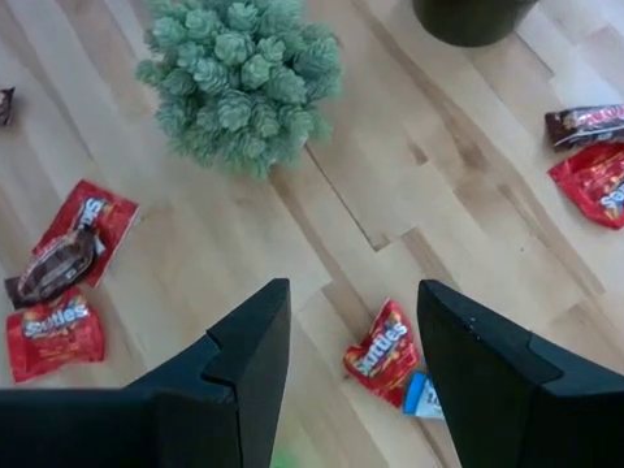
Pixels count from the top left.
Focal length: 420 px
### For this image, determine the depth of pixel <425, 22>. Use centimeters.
Roughly 39.5 cm.

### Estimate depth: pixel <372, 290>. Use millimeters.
Roughly 364 mm.

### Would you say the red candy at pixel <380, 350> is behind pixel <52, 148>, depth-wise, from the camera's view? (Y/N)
N.

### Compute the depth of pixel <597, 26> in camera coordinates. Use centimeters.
Roughly 38.5 cm.

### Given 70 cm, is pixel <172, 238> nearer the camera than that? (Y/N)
Y.

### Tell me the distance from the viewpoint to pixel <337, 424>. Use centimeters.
Roughly 34.8 cm.

